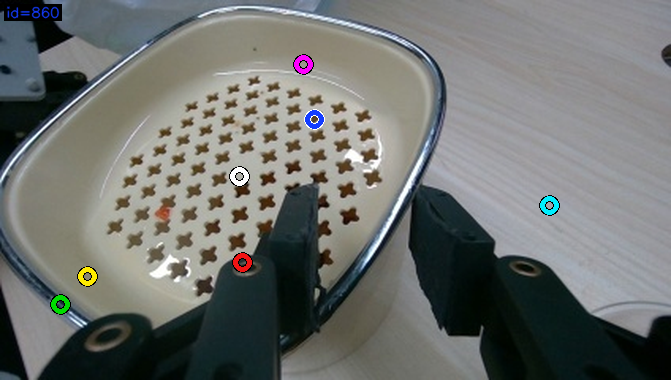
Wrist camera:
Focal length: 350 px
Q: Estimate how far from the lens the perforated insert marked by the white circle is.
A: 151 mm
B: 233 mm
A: A: 151 mm
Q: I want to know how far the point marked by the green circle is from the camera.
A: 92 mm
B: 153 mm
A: A: 92 mm
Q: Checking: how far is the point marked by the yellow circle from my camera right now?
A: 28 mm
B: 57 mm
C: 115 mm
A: C: 115 mm
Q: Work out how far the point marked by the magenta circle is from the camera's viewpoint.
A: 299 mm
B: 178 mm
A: B: 178 mm
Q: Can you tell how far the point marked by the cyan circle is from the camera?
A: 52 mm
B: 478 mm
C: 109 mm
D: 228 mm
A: D: 228 mm
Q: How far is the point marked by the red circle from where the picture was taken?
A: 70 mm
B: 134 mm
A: A: 70 mm
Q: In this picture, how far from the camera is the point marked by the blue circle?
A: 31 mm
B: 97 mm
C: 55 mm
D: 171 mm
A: D: 171 mm
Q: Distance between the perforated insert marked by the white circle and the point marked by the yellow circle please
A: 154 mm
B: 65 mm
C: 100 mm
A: B: 65 mm
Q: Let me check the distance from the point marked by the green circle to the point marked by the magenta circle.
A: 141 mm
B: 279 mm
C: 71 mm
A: A: 141 mm
